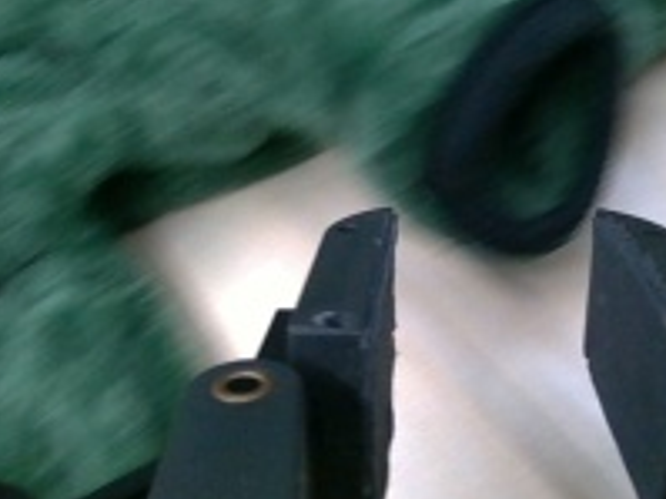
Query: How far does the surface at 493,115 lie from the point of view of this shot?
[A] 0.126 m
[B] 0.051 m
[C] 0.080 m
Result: A
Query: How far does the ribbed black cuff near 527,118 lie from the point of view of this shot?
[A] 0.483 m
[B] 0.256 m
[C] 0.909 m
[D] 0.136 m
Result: D
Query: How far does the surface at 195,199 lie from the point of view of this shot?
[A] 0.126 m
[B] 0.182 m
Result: B
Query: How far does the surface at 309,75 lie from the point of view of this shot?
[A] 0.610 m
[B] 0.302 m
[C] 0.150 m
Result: C
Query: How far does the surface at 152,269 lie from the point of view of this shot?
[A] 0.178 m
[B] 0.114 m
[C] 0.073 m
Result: A
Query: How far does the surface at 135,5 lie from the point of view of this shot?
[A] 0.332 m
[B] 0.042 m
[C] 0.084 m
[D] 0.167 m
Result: D
